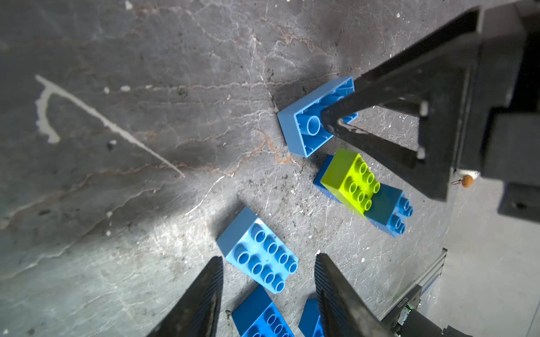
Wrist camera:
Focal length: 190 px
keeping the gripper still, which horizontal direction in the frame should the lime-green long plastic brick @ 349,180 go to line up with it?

Left

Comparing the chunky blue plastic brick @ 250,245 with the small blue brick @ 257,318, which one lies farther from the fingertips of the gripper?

The small blue brick

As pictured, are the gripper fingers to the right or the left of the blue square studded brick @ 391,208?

Left

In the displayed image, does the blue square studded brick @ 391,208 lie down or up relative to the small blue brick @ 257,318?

Up

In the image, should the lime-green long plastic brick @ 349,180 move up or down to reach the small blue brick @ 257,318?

Down

